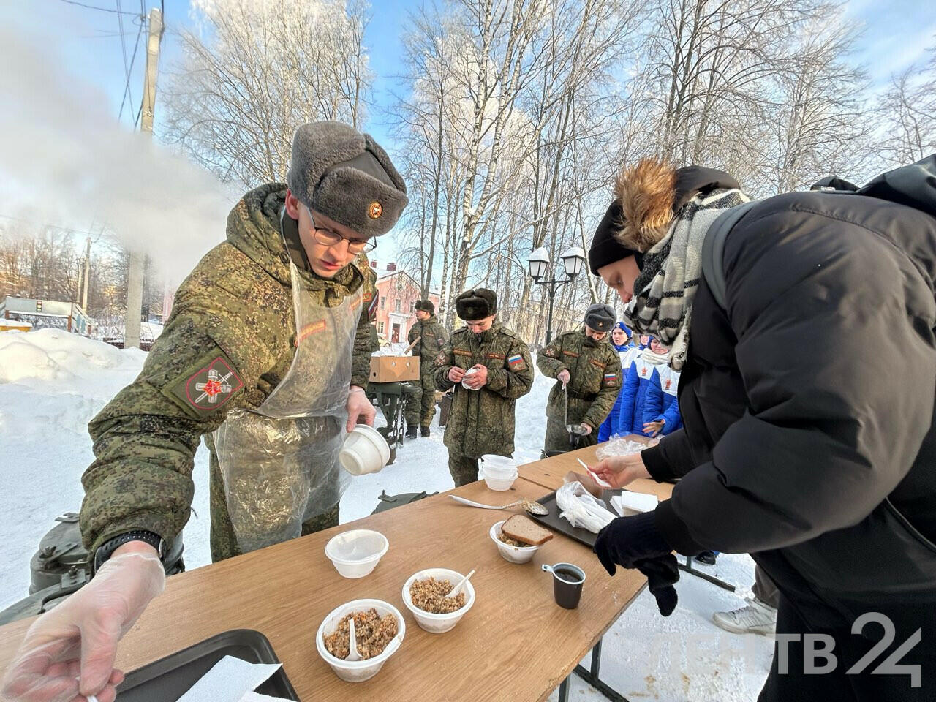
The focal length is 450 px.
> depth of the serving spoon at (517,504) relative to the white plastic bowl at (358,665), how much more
67 cm
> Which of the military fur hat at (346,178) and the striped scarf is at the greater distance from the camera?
the military fur hat
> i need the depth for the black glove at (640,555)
81 cm
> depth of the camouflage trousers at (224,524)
125 cm
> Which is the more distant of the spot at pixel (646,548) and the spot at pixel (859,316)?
the spot at pixel (646,548)
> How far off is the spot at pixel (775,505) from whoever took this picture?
58 cm
